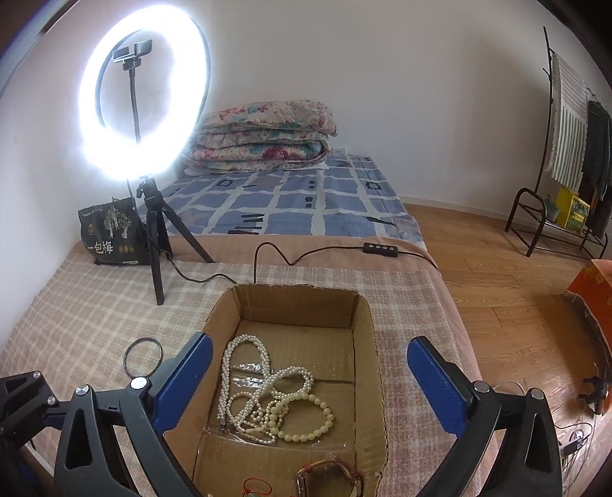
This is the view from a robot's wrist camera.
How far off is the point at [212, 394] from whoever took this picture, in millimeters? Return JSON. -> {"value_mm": 217}
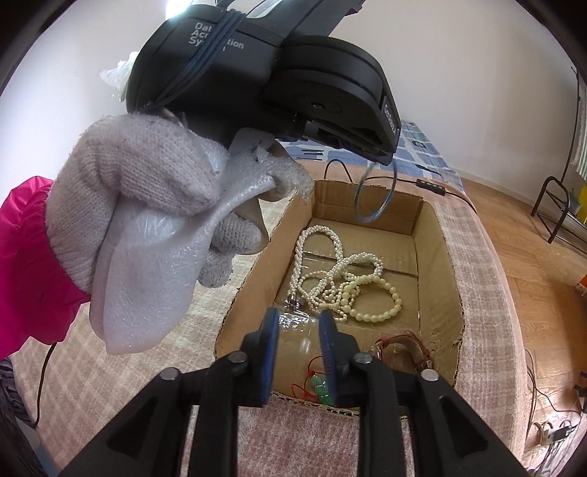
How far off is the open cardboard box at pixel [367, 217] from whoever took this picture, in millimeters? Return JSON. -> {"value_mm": 306}
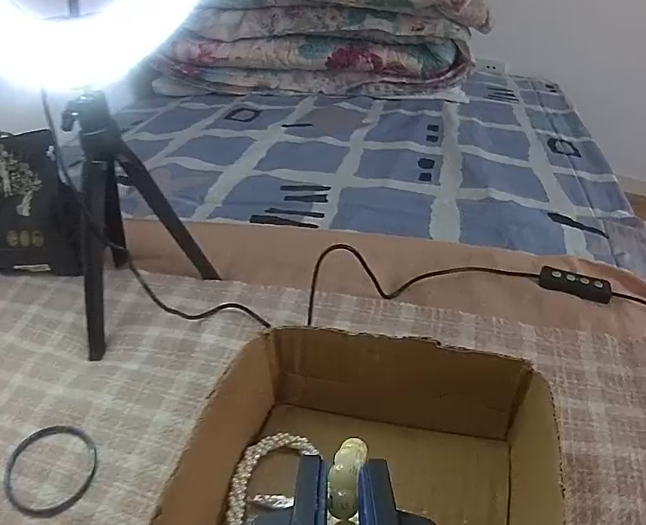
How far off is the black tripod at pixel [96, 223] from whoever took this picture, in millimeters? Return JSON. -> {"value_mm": 373}
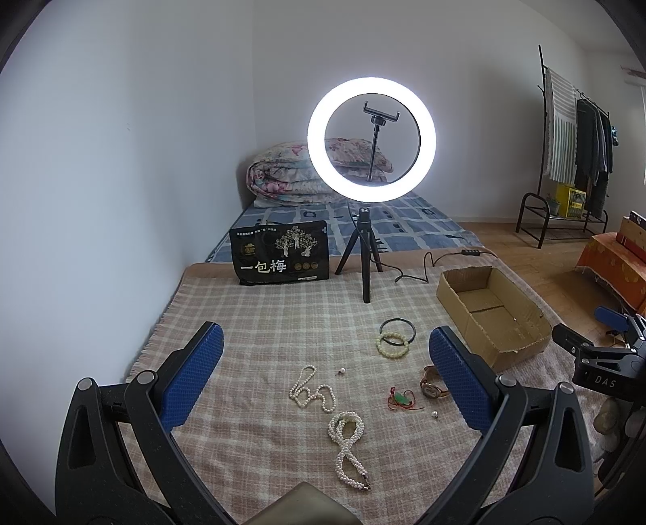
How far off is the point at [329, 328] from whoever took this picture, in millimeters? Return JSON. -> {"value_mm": 476}
